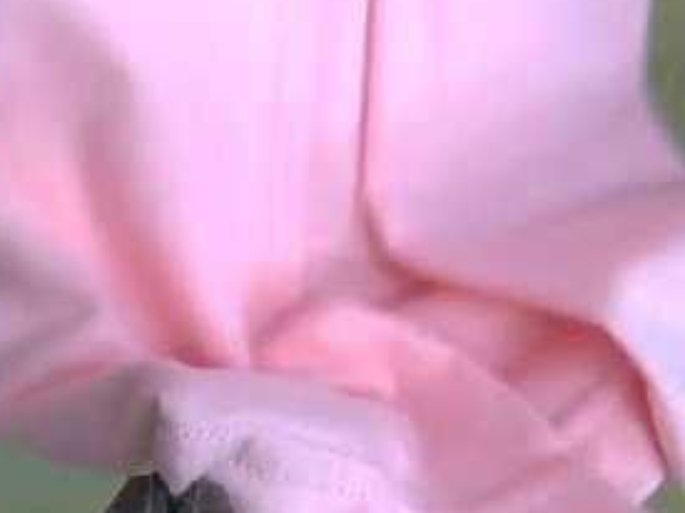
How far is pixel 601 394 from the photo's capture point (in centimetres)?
22.4

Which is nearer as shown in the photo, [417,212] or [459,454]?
[459,454]

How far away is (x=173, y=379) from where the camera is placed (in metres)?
0.144

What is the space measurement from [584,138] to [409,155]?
0.190 ft

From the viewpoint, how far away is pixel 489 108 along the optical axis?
0.853ft

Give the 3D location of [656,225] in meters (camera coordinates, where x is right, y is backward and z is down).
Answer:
(0.067, -0.222, -0.006)

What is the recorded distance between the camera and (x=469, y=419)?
0.699 ft

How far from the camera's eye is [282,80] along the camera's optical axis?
21.7 cm

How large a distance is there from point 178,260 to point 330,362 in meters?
0.042

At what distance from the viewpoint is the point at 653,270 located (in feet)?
0.686

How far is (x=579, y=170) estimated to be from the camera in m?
0.268

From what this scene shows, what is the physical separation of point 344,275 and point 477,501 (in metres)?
0.064

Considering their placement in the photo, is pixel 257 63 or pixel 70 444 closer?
pixel 70 444

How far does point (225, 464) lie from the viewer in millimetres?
142

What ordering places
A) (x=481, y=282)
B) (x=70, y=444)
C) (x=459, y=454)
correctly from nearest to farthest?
(x=70, y=444) < (x=459, y=454) < (x=481, y=282)

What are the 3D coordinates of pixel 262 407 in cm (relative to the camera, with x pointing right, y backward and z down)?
(-1.2, -14.7, 2.3)

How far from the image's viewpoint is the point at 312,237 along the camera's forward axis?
0.228 metres

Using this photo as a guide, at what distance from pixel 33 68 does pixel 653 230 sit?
133 mm

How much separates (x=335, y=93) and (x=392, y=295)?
1.91 inches

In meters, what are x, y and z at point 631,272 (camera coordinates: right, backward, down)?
(0.058, -0.208, 0.004)

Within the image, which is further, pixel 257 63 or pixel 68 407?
pixel 257 63

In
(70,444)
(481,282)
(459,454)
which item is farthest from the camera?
(481,282)

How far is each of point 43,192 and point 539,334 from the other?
0.381ft
